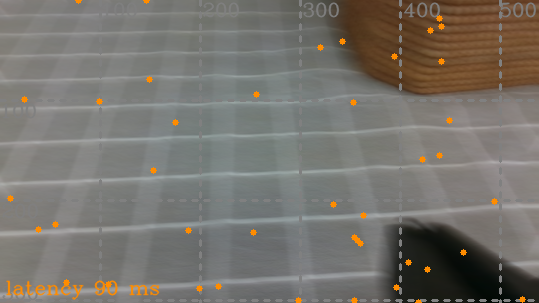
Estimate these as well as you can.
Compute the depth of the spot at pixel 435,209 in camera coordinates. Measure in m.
Around 0.246 m.
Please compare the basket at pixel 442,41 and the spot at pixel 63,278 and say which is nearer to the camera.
The spot at pixel 63,278.
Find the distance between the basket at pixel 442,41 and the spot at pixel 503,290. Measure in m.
Around 0.260 m.
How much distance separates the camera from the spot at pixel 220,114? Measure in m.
Around 0.305 m.
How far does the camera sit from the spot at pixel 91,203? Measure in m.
Around 0.240 m.
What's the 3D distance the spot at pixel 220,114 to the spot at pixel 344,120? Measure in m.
Around 0.100 m.
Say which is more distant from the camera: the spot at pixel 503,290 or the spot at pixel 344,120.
The spot at pixel 344,120.
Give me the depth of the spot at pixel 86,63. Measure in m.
Around 0.351 m.
